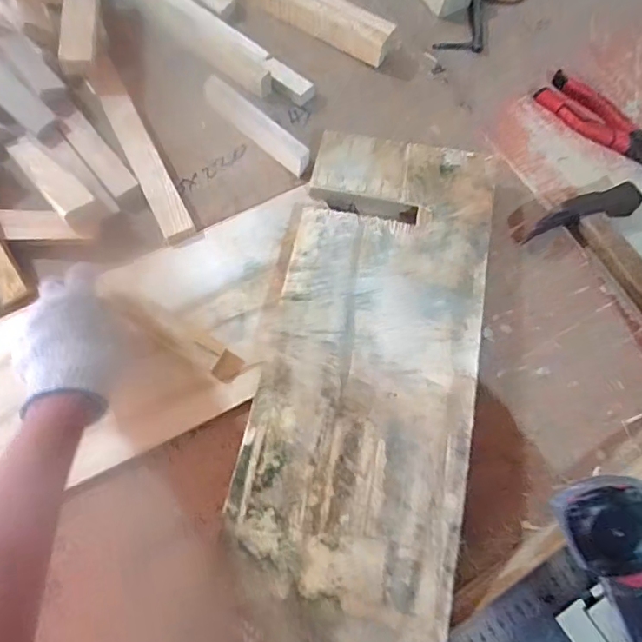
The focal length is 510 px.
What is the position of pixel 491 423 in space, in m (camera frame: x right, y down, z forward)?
(0.174, 0.107, 0.543)

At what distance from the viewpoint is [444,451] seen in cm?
46.5

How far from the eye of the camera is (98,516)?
1.546 feet

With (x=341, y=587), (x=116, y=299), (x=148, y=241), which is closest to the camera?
(x=341, y=587)

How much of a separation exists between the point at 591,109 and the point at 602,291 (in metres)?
0.235

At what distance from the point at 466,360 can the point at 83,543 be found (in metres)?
0.406

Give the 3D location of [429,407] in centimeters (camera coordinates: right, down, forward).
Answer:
(9.9, 8.0, 48.3)

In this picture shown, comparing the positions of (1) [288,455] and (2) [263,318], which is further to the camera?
(2) [263,318]

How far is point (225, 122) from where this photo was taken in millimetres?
639

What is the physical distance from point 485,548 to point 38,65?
2.391 ft

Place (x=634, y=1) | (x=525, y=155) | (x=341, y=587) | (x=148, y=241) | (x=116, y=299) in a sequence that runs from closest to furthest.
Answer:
(x=341, y=587) → (x=116, y=299) → (x=148, y=241) → (x=525, y=155) → (x=634, y=1)

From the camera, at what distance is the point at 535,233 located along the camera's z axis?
2.000 ft

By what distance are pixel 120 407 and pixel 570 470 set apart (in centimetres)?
45.3

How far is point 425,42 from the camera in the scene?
0.723 m

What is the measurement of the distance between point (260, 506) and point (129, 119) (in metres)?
0.478

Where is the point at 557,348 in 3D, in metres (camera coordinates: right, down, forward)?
(0.253, 0.031, 0.578)

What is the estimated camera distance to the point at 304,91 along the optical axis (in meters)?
0.654

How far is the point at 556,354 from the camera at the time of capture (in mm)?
576

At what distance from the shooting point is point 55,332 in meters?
0.398

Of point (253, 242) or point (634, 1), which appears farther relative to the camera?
point (634, 1)

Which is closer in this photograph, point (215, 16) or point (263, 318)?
point (263, 318)

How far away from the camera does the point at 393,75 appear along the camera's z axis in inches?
27.36

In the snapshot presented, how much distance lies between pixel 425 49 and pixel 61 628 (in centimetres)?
79.5
